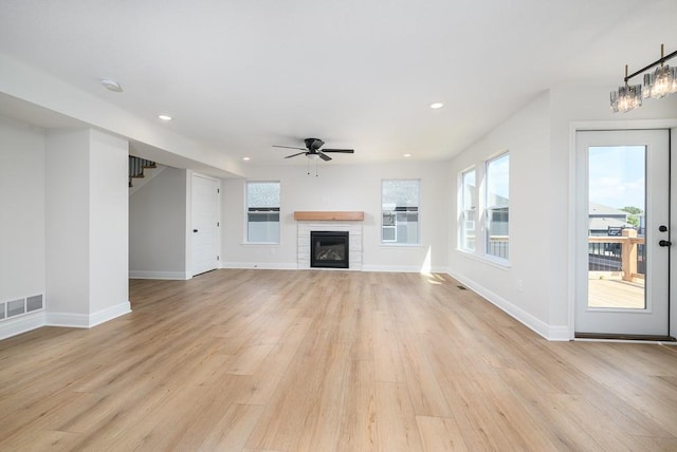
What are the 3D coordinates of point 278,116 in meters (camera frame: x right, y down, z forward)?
(-0.75, -1.37, 3.58)

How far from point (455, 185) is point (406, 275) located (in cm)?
213

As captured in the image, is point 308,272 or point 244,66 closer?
point 244,66

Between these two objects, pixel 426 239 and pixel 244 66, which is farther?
pixel 426 239

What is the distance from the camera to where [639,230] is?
2838 mm

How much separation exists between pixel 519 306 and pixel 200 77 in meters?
4.18

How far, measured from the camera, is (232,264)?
274 inches

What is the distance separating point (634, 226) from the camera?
2846mm

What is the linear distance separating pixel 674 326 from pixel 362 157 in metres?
4.84

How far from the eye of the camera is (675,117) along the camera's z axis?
8.92 feet

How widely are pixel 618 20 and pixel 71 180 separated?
502cm

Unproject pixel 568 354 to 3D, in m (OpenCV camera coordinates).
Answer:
(2.01, 1.12, 2.51)

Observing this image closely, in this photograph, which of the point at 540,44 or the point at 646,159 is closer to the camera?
the point at 540,44

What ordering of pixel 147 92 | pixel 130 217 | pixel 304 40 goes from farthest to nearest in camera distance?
pixel 130 217 → pixel 147 92 → pixel 304 40

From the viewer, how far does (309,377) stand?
211cm

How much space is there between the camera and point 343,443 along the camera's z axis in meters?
1.48

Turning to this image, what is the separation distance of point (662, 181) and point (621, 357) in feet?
5.75

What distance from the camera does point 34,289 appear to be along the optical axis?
3135 mm

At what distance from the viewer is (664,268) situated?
110 inches

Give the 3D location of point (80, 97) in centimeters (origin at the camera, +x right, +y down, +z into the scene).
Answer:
(-256, -128, 285)

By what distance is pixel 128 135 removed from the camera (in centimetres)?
345

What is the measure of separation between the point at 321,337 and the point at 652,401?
241cm

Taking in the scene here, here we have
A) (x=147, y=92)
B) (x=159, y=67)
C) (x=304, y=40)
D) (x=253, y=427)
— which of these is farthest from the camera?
(x=147, y=92)
